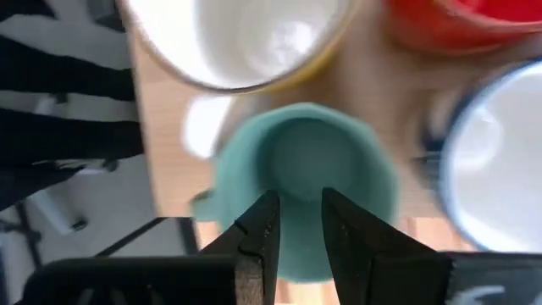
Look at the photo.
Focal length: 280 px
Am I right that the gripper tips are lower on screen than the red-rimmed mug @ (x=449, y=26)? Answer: yes
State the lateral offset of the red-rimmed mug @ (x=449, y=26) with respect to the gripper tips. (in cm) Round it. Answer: right 6 cm
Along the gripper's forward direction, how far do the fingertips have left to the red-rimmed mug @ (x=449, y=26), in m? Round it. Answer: 0.02 m
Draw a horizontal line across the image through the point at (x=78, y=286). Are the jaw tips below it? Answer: no
